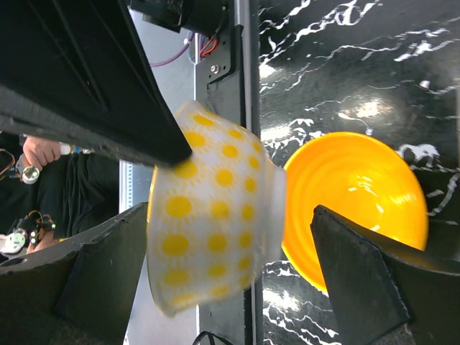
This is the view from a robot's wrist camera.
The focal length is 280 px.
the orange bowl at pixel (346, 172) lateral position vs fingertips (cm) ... right: 10.2
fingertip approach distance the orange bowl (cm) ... 8.1
